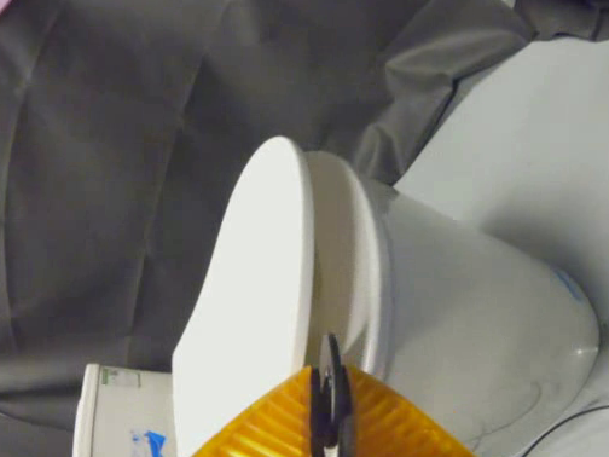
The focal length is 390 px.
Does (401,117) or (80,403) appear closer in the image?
(80,403)

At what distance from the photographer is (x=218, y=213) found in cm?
100.8

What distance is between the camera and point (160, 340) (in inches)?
45.13

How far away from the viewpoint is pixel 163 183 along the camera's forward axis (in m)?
0.91

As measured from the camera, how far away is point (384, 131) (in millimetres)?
998

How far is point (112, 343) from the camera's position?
42.59 inches

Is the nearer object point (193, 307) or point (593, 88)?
point (593, 88)

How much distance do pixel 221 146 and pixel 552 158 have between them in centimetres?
73.2

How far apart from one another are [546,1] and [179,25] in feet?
2.50

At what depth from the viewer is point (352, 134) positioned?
101.5 centimetres

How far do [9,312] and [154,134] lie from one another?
2.492 ft

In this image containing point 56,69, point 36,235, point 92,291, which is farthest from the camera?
point 92,291

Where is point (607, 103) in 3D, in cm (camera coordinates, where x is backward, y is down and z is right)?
(-41.6, -21.0, 44.6)

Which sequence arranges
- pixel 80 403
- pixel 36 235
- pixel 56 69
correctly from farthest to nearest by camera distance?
pixel 36 235 > pixel 56 69 > pixel 80 403

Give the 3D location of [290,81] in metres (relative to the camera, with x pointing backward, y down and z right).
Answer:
(-0.875, -0.403, -0.037)

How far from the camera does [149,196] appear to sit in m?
0.92

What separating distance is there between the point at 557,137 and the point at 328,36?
1.869 feet

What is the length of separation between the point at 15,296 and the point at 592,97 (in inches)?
56.40

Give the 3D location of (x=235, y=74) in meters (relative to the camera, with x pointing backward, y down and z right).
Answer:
(-0.840, -0.412, -0.168)

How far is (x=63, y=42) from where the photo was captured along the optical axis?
64.6 centimetres

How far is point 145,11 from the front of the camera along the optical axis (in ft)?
2.23

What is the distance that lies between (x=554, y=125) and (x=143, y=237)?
0.97 metres
